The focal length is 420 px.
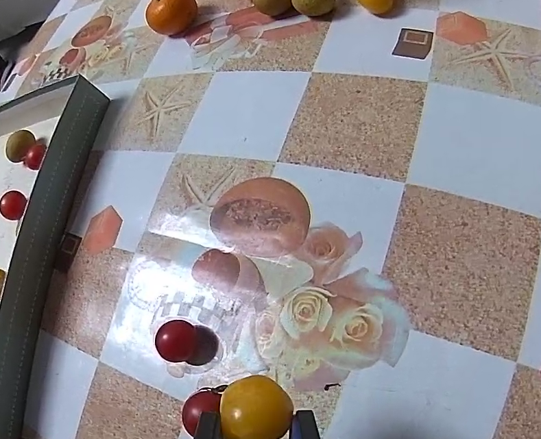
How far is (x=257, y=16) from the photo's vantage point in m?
0.276

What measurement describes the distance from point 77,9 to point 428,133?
1.372 feet

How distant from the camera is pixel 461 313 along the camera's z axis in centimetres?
15.6

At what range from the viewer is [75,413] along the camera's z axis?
0.203 m

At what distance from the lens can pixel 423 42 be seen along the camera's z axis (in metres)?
0.218

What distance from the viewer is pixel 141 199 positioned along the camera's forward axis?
0.242 m

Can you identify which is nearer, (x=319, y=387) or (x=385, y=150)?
(x=319, y=387)

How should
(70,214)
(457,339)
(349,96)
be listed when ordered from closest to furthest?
(457,339) < (349,96) < (70,214)

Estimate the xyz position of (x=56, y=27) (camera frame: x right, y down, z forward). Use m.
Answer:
(-0.239, -0.240, 0.414)

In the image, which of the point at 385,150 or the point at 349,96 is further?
the point at 349,96

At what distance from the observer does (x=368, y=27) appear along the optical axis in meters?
0.236

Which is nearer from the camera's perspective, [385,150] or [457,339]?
[457,339]

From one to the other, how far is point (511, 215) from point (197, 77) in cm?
20.5

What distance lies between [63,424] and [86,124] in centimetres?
20.3

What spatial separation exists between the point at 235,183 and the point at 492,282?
13.4cm

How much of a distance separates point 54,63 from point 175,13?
173mm

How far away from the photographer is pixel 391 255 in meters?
0.176

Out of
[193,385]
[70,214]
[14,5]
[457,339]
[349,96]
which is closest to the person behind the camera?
[457,339]

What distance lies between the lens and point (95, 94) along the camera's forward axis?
0.932 feet

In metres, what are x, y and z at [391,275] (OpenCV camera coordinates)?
(0.051, 0.022, 0.173)

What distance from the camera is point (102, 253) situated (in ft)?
0.780

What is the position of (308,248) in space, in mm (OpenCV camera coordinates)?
(17, 13, 192)
